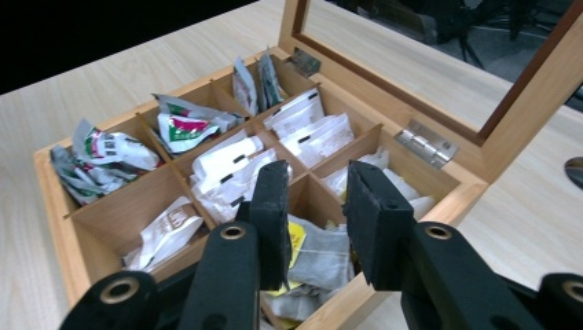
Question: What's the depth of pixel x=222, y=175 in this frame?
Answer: 21.6 cm

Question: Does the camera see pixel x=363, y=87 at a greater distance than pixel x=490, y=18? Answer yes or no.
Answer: no

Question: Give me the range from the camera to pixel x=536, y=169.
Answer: 28.0 cm

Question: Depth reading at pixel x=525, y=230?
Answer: 24.2 cm

